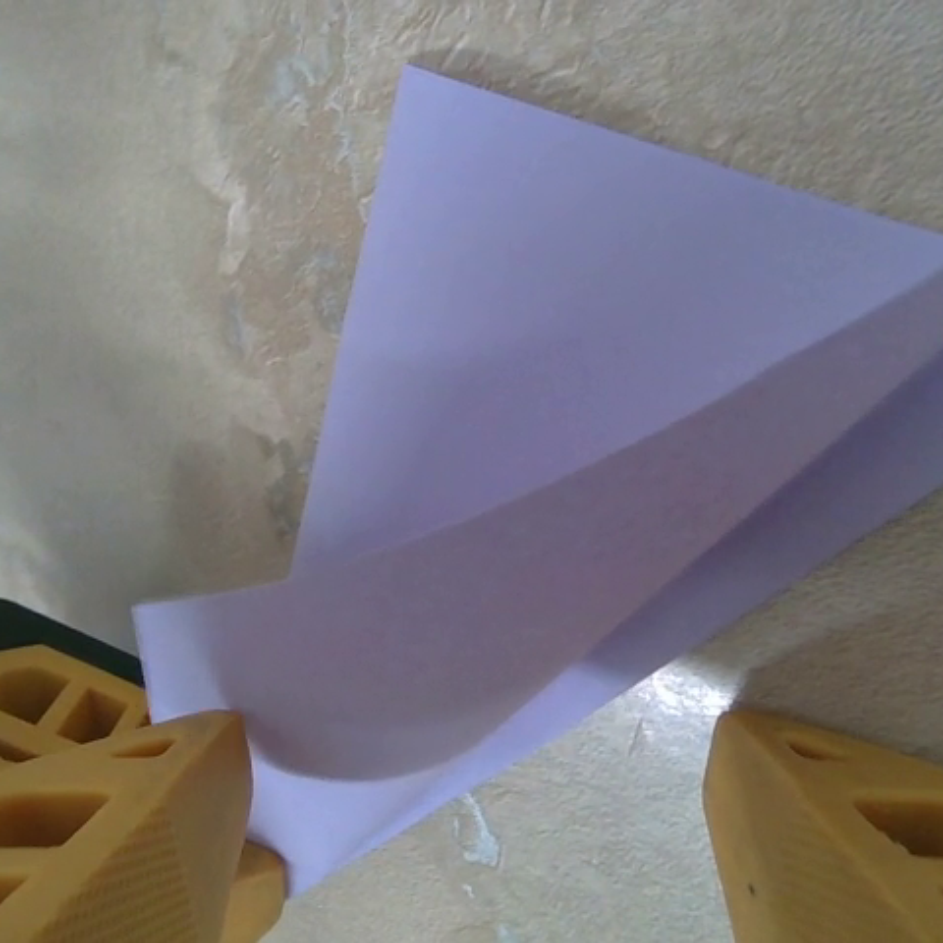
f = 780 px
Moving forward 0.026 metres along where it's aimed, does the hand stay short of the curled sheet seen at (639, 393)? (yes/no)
No
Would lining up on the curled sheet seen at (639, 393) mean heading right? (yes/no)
Yes
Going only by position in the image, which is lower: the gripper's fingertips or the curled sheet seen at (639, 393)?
The gripper's fingertips
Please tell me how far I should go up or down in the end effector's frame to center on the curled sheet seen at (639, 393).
0.041 metres up
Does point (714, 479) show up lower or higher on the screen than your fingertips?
Higher
